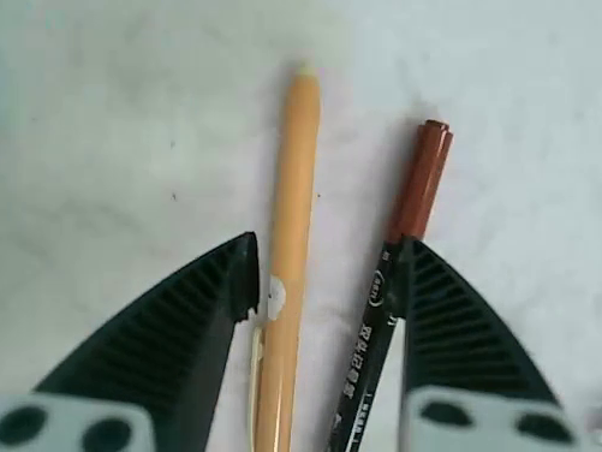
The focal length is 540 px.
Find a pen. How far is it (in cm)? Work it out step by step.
Position in the image: (287, 224)
Edge pixels: (271, 260), (304, 263)
Apparent size = √((304 − 271)² + (263 − 260)²) = 33 px
Actual size ≈ 1.1 cm
Distance = focal length × actual size ÷ apparent size = 540 × 1.1 ÷ 33 = 18.0 cm
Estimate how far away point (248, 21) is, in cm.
16.7
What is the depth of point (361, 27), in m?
0.169
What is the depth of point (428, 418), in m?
0.080
